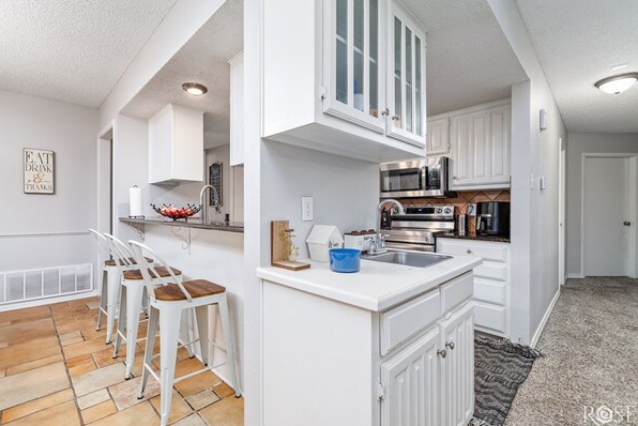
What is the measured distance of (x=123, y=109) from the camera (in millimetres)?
3089

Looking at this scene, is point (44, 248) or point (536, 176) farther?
point (44, 248)

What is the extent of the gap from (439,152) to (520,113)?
103 centimetres

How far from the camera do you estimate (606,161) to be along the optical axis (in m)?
5.26

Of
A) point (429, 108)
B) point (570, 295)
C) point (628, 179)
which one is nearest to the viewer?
point (429, 108)

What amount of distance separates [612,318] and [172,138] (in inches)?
193

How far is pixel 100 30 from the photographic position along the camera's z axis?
2.35 m

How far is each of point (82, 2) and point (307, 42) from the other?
1.99 meters

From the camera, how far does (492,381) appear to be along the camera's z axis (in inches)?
80.3

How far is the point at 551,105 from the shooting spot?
3.48m

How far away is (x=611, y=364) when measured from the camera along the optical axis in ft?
7.60

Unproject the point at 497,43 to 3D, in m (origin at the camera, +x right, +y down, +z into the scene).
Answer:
(1.11, -1.06, 1.94)

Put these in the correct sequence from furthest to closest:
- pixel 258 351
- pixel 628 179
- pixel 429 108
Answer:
1. pixel 628 179
2. pixel 429 108
3. pixel 258 351

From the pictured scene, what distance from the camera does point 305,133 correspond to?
1.29 m

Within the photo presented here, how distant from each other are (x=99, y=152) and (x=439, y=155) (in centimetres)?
432

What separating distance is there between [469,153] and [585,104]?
72.8 inches

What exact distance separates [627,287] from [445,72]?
4674 millimetres

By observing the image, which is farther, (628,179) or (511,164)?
(628,179)

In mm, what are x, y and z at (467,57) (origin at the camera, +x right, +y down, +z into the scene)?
(1023, -1080, 2143)

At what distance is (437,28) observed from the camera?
180 cm

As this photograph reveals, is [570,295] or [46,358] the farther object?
[570,295]

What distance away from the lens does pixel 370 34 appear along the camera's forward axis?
137 centimetres

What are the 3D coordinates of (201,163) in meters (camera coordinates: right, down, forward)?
(-1.23, -0.52, 3.17)
